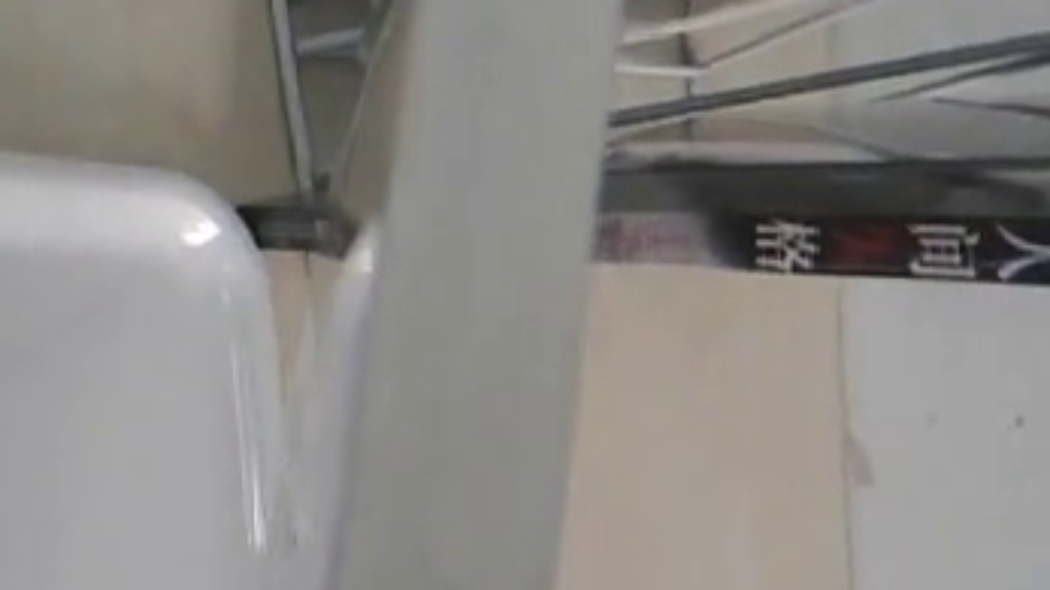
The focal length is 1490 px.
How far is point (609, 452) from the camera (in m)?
0.478
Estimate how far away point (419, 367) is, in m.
0.080
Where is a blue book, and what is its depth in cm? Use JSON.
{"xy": [464, 400], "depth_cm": 8.0}
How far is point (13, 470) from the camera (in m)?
0.323
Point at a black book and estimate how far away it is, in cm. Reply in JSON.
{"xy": [918, 249], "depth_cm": 25.2}
